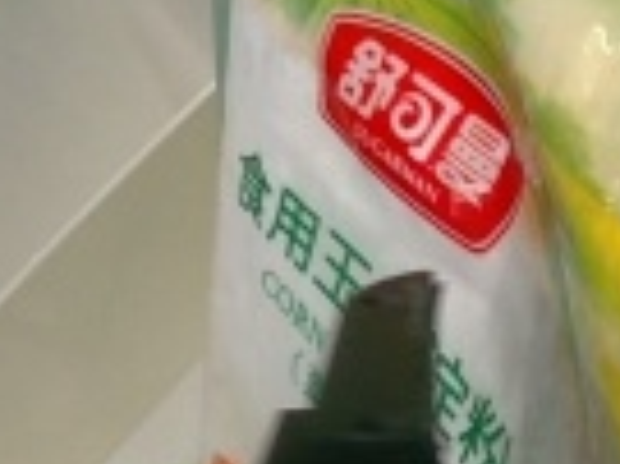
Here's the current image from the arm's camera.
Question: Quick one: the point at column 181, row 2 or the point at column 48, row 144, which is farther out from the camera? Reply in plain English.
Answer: The point at column 48, row 144 is farther.

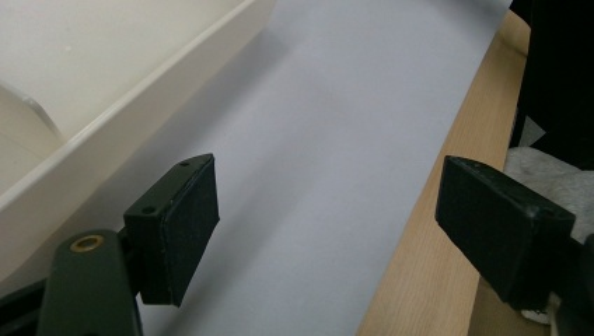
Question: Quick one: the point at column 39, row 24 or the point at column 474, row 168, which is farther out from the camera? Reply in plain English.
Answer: The point at column 39, row 24 is farther.

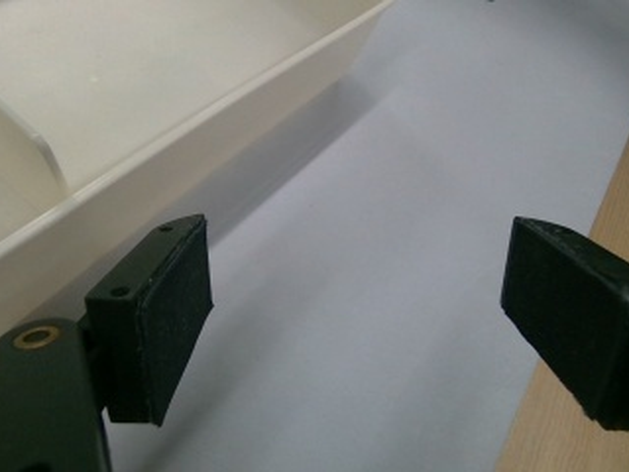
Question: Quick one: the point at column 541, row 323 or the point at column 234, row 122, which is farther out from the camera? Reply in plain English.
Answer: The point at column 234, row 122 is farther.

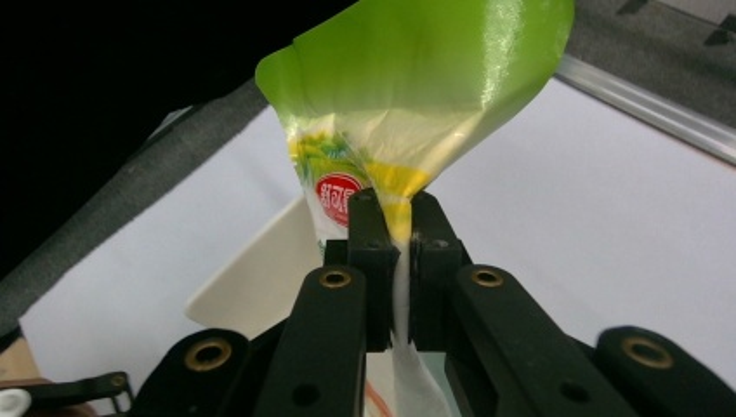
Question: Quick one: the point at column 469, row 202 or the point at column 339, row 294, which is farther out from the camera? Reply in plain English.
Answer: The point at column 469, row 202 is farther.

